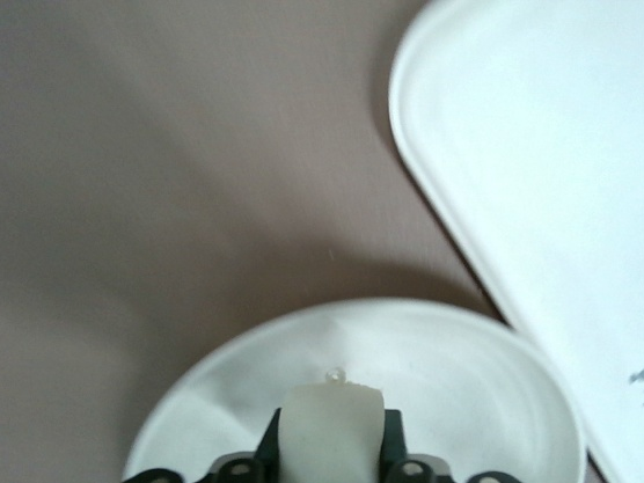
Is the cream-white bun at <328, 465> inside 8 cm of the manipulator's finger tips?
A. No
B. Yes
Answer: B
